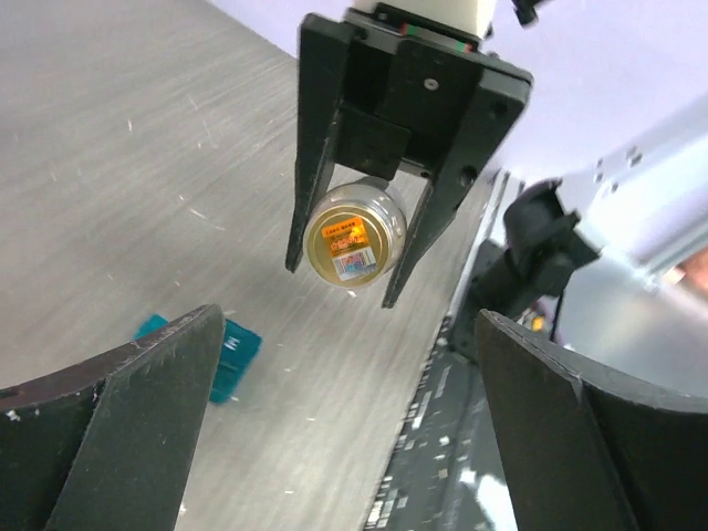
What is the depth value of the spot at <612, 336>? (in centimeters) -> 56.3 cm
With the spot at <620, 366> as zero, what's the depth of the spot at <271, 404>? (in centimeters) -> -19.4 cm
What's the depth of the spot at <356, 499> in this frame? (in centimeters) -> 31.7 cm
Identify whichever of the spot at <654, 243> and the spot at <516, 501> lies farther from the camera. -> The spot at <654, 243>
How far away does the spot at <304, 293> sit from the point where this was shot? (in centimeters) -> 41.4 cm
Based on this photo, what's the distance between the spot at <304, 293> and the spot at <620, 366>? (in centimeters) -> 40.4 cm
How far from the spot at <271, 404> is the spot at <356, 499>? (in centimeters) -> 9.4 cm
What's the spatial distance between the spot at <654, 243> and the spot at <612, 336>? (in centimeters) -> 22.0 cm
